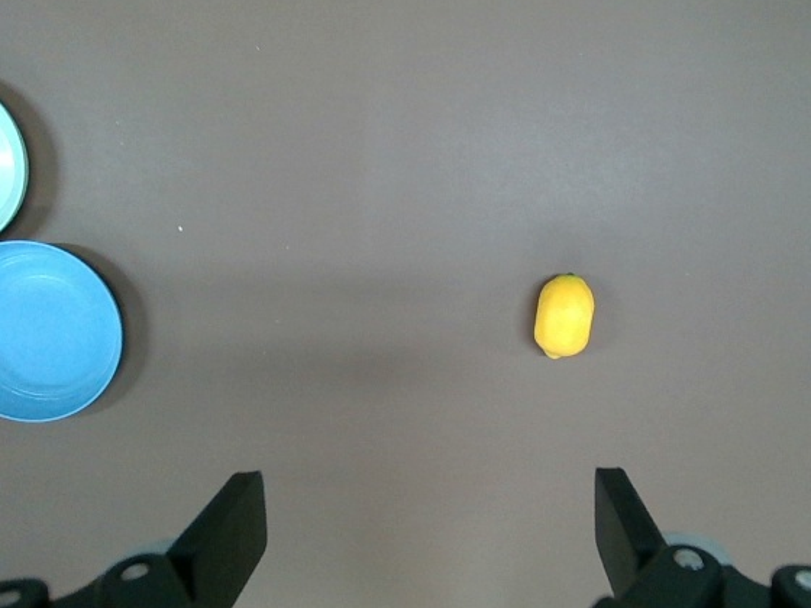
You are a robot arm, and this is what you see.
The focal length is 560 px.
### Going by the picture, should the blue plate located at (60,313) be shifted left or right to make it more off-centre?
left

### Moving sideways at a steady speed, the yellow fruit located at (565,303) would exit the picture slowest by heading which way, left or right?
left

